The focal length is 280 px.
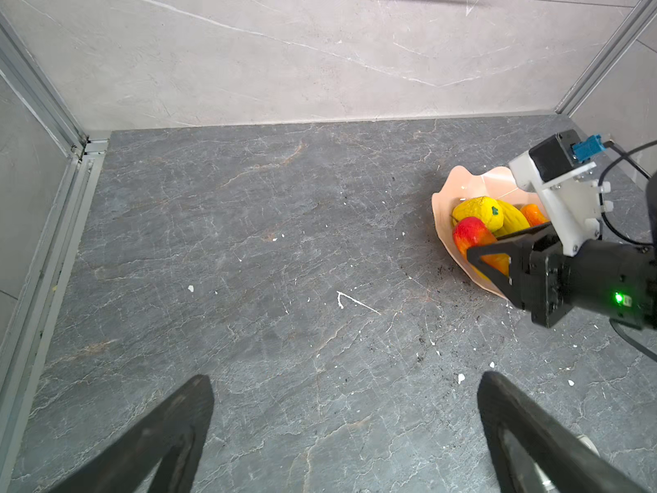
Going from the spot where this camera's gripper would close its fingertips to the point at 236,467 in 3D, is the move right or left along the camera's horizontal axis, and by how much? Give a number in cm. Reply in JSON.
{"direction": "left", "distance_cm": 10.0}

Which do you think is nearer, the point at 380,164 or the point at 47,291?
the point at 47,291

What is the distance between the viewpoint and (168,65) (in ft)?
1.55

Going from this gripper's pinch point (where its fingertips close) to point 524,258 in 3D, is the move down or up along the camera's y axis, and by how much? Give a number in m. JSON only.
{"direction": "up", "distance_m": 0.038}

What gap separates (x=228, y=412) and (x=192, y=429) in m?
0.27

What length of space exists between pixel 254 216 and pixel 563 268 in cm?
40.6

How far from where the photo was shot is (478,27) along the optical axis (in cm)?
52.4

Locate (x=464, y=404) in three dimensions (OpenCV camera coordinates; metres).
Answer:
(0.171, 0.185, 0.341)

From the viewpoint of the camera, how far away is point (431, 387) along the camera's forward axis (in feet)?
1.14

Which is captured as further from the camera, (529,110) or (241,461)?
(529,110)

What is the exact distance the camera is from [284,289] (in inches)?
15.77

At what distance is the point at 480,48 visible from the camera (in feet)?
1.82

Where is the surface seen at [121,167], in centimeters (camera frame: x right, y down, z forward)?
(-35.3, -12.8, 49.4)

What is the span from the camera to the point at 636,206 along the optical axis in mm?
572

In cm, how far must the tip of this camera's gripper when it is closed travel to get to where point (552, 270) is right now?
23.8

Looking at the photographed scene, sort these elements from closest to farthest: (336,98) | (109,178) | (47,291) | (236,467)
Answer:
(236,467)
(47,291)
(109,178)
(336,98)

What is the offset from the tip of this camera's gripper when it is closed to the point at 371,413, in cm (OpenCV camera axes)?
(4.7, 13.7, 23.5)

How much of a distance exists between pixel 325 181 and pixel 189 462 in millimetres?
464

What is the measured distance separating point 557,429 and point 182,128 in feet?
2.13

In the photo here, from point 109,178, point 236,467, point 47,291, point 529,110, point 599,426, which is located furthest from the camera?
point 529,110

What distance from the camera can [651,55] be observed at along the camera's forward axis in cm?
54.3

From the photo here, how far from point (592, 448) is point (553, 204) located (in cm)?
30.6

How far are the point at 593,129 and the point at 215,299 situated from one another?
0.96 m

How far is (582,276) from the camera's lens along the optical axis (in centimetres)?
22.2

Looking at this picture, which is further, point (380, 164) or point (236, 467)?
point (380, 164)

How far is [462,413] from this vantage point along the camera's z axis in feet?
1.10

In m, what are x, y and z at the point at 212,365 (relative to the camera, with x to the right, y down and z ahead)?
(-0.139, 0.133, 0.347)
